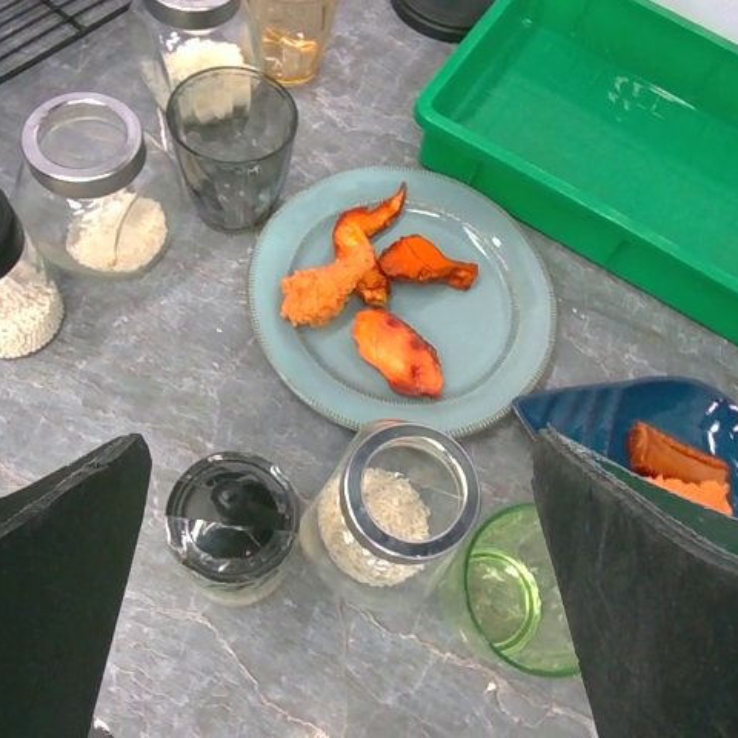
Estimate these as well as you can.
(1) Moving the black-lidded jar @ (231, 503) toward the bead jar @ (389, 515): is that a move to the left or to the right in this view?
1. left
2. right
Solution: 2
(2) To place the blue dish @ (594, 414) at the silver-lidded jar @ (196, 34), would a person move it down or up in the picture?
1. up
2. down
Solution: 1
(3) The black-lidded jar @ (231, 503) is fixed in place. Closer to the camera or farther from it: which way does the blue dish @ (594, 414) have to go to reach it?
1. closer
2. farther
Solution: 1
